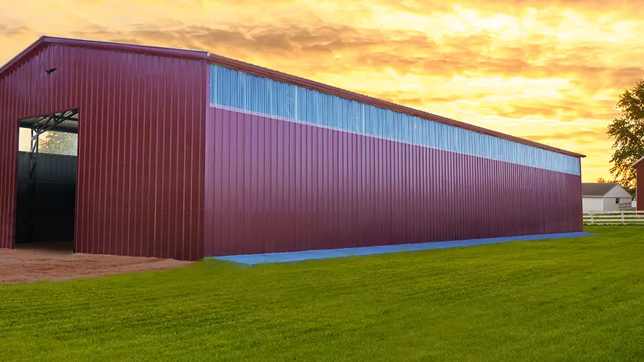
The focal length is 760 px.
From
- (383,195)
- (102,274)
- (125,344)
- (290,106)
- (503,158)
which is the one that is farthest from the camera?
(503,158)

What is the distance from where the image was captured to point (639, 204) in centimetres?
6892

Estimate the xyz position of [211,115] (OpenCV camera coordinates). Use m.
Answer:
(-3.22, -1.91, 22.00)

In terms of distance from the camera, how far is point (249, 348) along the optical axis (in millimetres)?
9508

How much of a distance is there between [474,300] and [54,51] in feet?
59.8

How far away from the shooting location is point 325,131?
2730cm

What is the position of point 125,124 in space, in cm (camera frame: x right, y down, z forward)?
(-618, -177, 2354)

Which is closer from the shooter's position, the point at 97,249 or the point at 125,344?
the point at 125,344

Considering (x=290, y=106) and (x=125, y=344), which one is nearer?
(x=125, y=344)

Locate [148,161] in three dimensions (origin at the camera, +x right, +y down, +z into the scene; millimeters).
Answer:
(-5291, -585, 22885)

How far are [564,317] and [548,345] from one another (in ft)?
7.76

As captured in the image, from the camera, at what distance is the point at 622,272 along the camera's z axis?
64.7 feet

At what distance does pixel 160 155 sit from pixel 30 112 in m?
7.42

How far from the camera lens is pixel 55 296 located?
1352 centimetres

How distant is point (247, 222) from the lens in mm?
23367

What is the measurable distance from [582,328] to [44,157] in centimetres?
2319

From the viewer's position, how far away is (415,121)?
3386 centimetres

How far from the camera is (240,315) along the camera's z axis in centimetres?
1188

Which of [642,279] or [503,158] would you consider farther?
[503,158]

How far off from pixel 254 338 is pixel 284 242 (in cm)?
1482

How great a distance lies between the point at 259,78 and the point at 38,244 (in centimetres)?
1201

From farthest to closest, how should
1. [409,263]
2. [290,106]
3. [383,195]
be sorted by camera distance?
1. [383,195]
2. [290,106]
3. [409,263]

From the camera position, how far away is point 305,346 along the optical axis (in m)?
9.67
